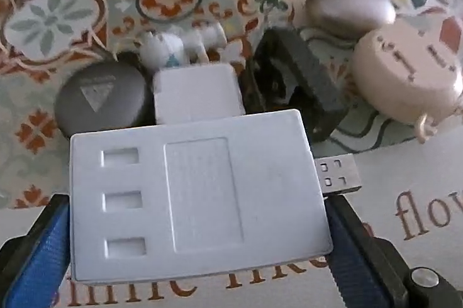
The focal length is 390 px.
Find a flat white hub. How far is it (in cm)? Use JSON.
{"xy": [196, 192], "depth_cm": 10.9}
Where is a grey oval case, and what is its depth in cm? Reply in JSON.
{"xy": [350, 7], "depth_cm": 23.2}
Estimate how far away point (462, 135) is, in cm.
19.9
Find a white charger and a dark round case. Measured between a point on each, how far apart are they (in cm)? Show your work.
White charger: pixel (199, 92), depth ≈ 19.3 cm
Dark round case: pixel (102, 98), depth ≈ 19.6 cm
Gap across the image ≈ 5.0 cm
Depth gap = 19.6 − 19.3 = 0.3 cm
Distance = √(gap across the image² + depth gap²) = √(5.0² + 0.3²) = 5.0 cm
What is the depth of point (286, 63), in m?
0.20
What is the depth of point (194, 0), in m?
0.28
